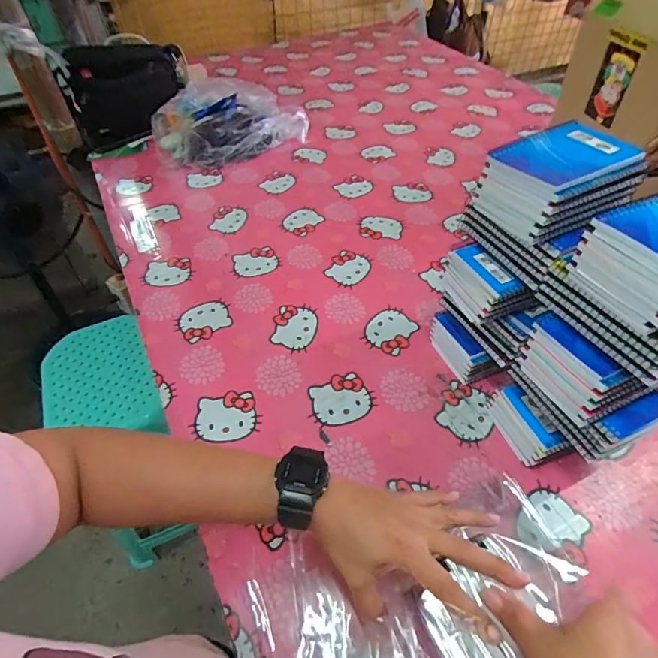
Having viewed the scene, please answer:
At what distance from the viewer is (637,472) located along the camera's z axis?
493 mm

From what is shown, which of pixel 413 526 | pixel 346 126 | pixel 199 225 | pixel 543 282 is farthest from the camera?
pixel 346 126

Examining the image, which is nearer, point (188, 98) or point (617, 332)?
point (617, 332)

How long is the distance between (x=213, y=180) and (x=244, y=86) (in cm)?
28.5

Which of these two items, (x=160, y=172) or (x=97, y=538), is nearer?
(x=160, y=172)

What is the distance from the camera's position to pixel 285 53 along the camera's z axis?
4.873 feet

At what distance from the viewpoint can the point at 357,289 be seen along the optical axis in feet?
2.317

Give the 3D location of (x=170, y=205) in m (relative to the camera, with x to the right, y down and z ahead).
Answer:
(-0.326, -0.253, 0.863)

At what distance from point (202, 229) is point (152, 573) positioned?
961 mm

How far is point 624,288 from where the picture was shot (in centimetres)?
33.8

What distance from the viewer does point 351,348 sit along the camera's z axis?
62.5 centimetres

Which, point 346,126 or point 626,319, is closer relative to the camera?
point 626,319

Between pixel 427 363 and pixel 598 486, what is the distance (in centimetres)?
24.6

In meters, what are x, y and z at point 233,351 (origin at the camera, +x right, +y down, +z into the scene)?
(-0.142, 0.033, 0.630)

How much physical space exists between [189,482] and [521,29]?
2.522m

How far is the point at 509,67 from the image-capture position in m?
2.206

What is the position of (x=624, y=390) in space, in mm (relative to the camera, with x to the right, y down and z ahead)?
(272, 57, 388)

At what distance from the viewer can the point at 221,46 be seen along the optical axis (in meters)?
1.747

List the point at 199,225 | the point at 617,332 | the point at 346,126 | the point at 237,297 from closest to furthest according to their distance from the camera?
the point at 617,332 < the point at 237,297 < the point at 199,225 < the point at 346,126

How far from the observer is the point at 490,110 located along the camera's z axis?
114.8 cm

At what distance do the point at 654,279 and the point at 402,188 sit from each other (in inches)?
25.27

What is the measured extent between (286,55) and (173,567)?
165.9cm

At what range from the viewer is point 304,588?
1.405ft
